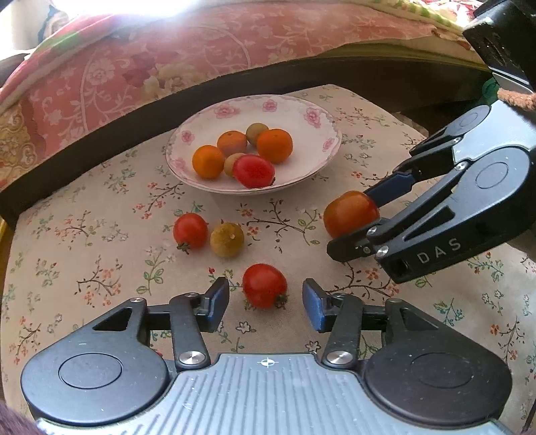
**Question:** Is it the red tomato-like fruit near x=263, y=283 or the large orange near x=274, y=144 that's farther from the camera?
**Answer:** the large orange

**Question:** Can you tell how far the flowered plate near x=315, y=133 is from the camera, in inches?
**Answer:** Approximately 10 inches.

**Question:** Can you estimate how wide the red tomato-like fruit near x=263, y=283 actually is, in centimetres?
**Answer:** Looks like 3 centimetres.

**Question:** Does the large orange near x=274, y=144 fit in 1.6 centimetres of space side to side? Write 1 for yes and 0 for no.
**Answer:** 0

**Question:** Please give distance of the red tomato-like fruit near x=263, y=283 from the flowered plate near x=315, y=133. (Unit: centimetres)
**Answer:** approx 19 centimetres

